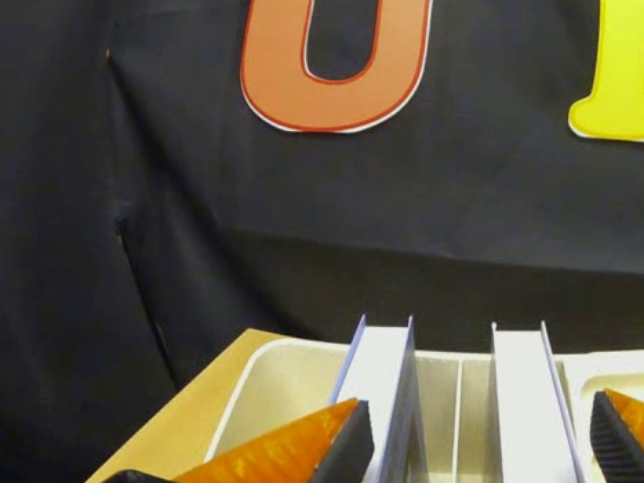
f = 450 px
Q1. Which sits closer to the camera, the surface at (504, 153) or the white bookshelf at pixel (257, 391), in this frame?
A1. The white bookshelf at pixel (257, 391)

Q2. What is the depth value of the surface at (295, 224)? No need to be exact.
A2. 60 cm

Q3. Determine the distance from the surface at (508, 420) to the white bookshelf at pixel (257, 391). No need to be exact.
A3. 22 cm

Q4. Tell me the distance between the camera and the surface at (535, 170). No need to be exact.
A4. 43 cm

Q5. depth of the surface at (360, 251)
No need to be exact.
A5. 56 cm

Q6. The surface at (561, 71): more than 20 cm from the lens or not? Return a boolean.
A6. True

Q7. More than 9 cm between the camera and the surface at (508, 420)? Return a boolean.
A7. True

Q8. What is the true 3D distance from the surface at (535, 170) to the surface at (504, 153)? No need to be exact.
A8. 4 cm

